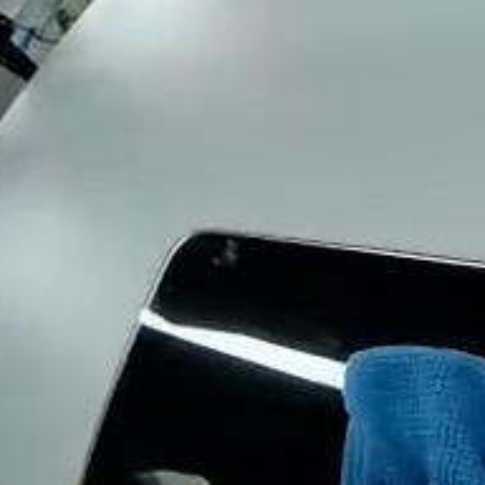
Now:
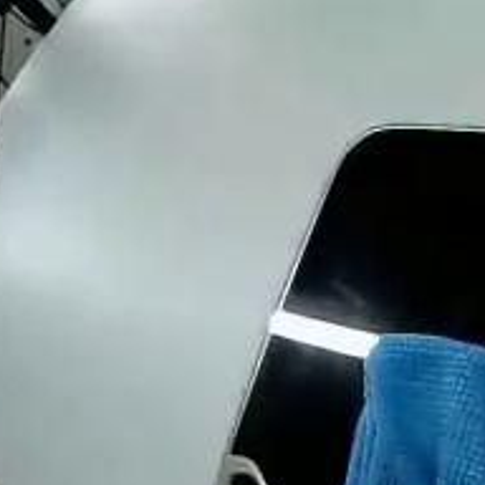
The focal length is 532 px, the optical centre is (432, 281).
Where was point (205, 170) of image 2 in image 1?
[94, 259]
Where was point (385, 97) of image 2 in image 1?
[215, 201]
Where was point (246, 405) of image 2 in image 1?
[92, 462]
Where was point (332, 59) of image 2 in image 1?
[191, 158]
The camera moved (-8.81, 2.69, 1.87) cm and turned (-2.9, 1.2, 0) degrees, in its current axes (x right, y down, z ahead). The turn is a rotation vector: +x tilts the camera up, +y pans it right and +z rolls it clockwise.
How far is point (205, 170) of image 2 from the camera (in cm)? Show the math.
Same point in image 1: (94, 259)
Lens distortion: too large to triangulate
Depth ≈ 23.1 cm
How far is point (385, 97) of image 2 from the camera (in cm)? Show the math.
Same point in image 1: (215, 201)
Lens distortion: too large to triangulate
Depth ≈ 21.2 cm
